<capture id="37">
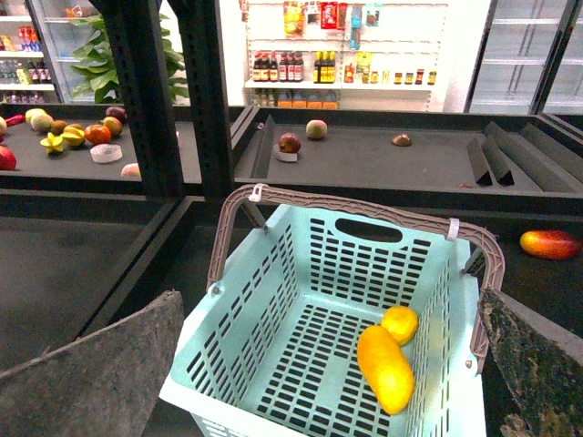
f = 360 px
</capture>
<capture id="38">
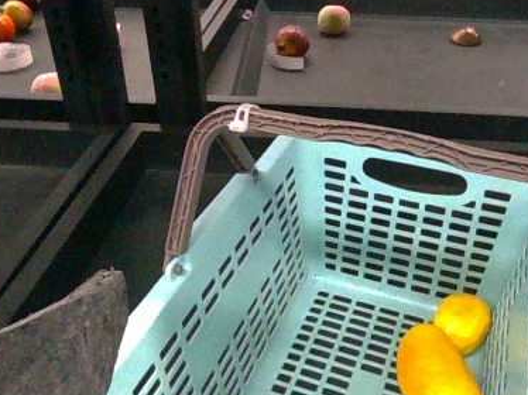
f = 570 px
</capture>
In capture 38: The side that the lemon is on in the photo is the right.
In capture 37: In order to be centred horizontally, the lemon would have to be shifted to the left.
